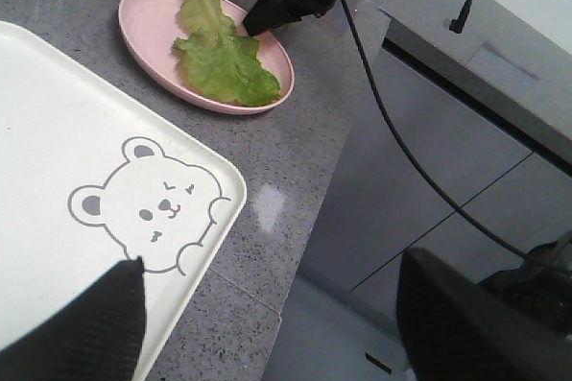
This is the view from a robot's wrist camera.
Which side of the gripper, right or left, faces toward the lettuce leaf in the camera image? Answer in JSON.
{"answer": "left"}
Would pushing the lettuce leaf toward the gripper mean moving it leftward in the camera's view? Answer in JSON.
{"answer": "no"}
